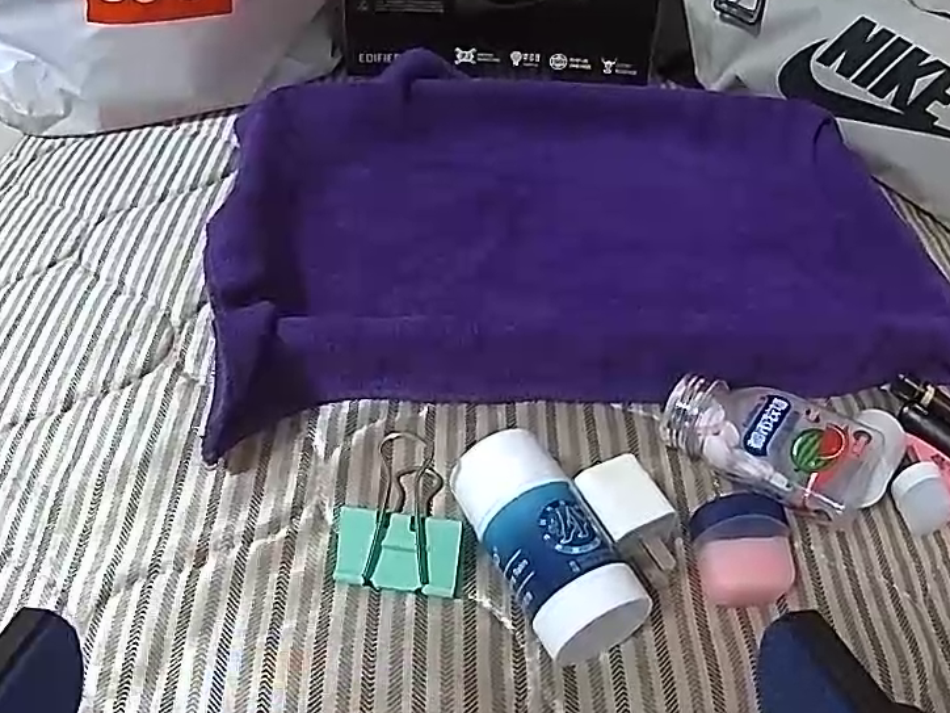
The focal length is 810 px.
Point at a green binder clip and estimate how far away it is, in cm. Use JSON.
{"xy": [403, 545], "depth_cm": 26.6}
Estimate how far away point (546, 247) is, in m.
0.388
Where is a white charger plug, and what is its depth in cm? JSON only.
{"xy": [629, 506], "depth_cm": 26.1}
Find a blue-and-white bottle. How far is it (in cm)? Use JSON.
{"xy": [547, 545], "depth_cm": 24.2}
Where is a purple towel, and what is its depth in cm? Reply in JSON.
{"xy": [554, 250], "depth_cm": 38.7}
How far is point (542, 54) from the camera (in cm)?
51.1
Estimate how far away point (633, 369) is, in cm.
31.3
